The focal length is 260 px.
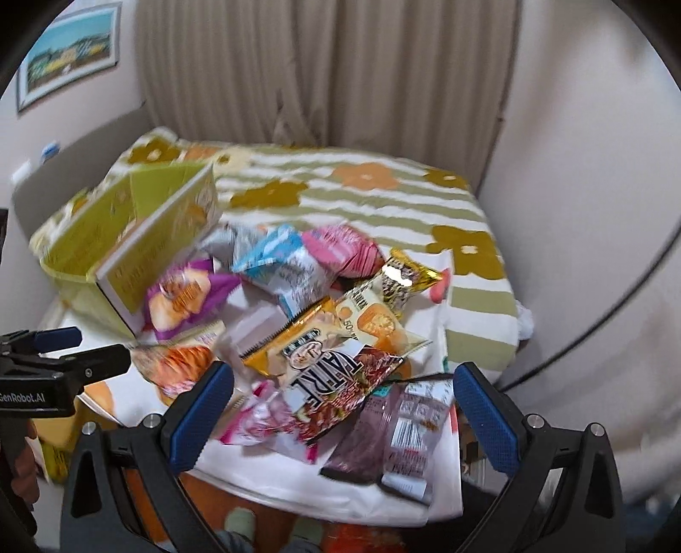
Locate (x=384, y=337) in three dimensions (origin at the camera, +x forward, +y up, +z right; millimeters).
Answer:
(257, -47, 45)

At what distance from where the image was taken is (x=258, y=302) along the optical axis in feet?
1.050

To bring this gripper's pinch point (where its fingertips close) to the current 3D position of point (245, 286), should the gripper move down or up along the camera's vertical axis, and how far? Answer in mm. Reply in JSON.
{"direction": "up", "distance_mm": 42}

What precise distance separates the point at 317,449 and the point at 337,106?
143.4cm

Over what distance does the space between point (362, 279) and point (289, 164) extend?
36.16 inches

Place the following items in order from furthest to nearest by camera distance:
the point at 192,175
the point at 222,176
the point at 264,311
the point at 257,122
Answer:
1. the point at 257,122
2. the point at 222,176
3. the point at 192,175
4. the point at 264,311

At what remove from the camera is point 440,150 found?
1.188 meters

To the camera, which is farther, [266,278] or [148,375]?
[266,278]

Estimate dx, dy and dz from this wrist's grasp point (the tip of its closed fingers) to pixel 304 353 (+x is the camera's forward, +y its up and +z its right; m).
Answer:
(0.086, -0.017, -0.031)

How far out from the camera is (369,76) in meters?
0.959

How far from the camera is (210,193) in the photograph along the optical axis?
1.329ft

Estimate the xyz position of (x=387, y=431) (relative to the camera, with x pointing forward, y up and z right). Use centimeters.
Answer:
(19.1, -11.6, 3.9)

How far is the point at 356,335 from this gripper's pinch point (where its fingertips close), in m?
0.143

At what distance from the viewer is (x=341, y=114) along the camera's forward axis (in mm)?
1161

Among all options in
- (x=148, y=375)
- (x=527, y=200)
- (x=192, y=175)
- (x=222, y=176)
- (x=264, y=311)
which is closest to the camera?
(x=148, y=375)

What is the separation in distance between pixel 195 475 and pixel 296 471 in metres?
0.109

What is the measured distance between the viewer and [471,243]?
73.5 cm

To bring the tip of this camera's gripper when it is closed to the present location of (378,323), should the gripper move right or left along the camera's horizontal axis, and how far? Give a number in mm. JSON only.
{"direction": "right", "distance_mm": 38}

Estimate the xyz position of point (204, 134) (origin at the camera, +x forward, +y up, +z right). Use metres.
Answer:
(1.283, 0.992, -0.865)

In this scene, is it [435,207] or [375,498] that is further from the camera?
[435,207]

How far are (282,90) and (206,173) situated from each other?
1.069 meters

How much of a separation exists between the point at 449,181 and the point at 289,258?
1025 millimetres

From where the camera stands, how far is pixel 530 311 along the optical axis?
0.701 m

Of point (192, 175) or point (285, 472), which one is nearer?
point (285, 472)

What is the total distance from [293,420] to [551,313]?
77.3 cm

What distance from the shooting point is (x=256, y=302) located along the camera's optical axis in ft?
1.142

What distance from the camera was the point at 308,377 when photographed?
21.3 cm
